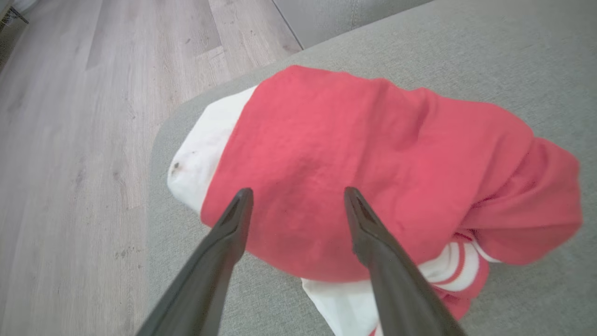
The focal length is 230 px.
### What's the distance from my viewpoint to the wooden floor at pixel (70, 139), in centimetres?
93.3

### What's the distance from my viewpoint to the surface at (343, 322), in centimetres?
16.0

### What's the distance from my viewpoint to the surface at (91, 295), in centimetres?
62.1

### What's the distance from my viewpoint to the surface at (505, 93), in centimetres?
21.7

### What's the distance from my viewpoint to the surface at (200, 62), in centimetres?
96.2

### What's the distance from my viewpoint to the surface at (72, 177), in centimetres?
83.6

